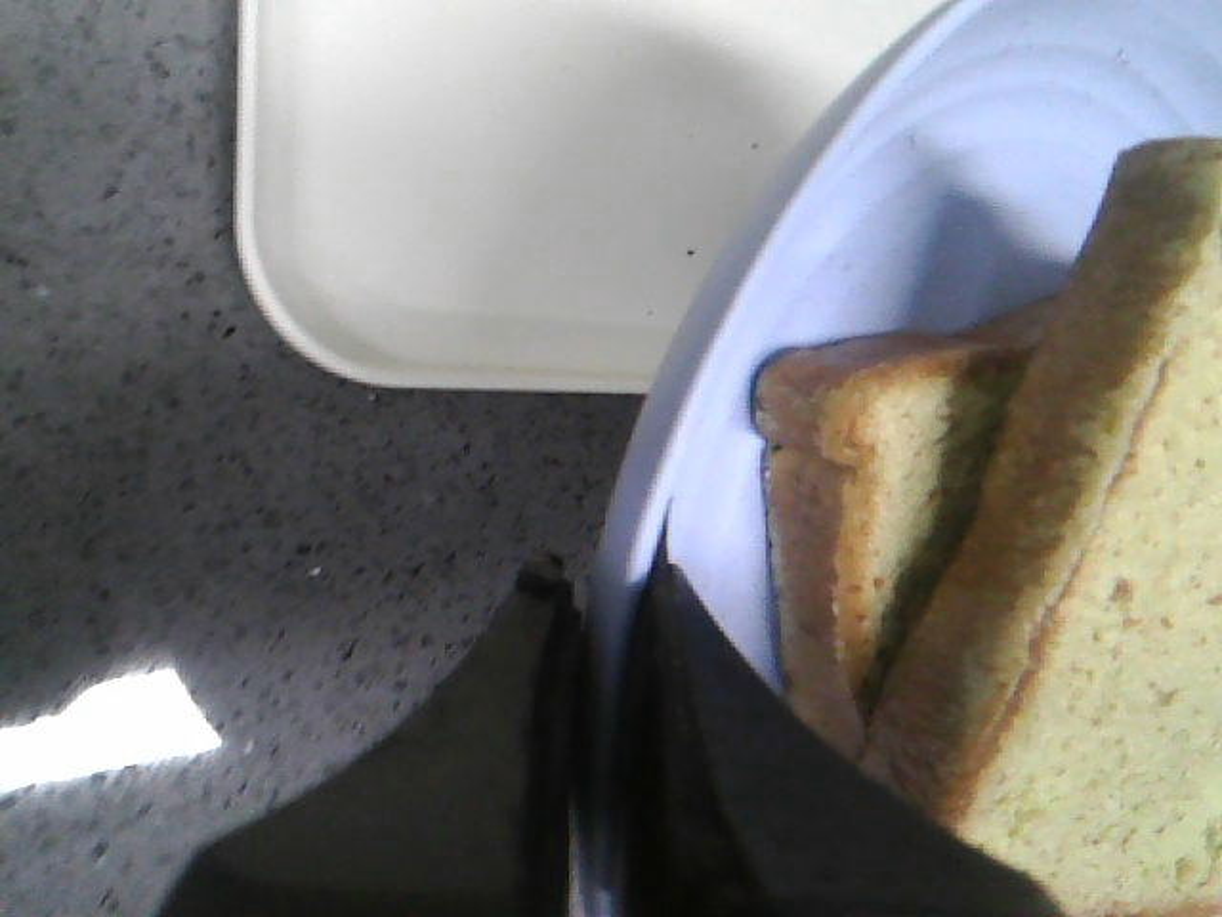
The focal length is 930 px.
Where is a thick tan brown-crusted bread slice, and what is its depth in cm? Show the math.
Pixel: (881, 425)
Opposite edges: (768, 461), (959, 535)
Apparent span = √((959 − 768)² + (535 − 461)²) = 205 px
Physical span ≈ 3.1 cm
Distance = focal length × physical span ÷ apparent span = 930 × 3.1 ÷ 205 = 14.1 cm
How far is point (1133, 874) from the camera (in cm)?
15.6
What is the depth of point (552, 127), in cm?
26.2
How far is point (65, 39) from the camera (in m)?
0.195
